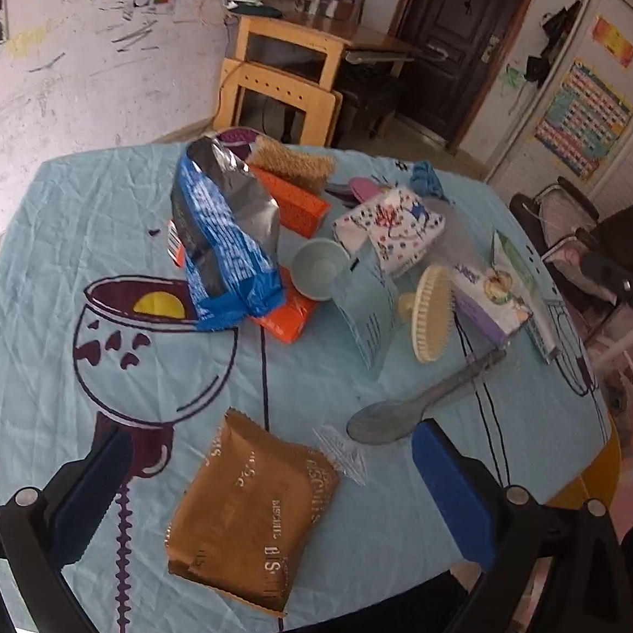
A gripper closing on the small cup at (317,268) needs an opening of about 2.8cm.
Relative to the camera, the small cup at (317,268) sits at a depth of 19.1cm.
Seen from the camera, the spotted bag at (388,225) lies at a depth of 22.9cm.
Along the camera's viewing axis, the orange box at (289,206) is 24.2cm out.
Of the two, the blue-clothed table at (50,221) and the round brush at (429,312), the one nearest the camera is the round brush.
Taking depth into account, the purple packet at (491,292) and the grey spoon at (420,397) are 9.8cm apart.
